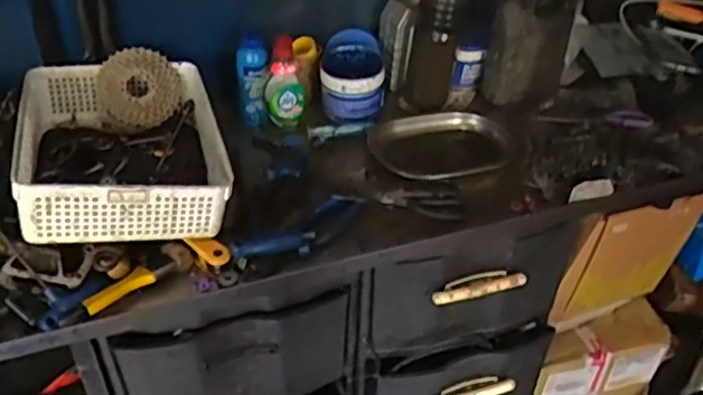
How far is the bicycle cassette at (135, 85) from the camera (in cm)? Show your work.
Edge pixels: (96, 91), (183, 91)
Real size ≈ 13.0 cm
Size in pixels = 183 - 96 = 87 px
Focal length ≈ 670 px
Distance = focal length · real size / size in pixels = 670 · 13.0 / 87 = 100.1 cm
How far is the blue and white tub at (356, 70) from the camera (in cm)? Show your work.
Edge pixels: (352, 28), (352, 122)
Real size ≈ 15.3 cm
Size in pixels = 122 - 28 = 94 px
Distance = focal length · real size / size in pixels = 670 · 15.3 / 94 = 109.1 cm
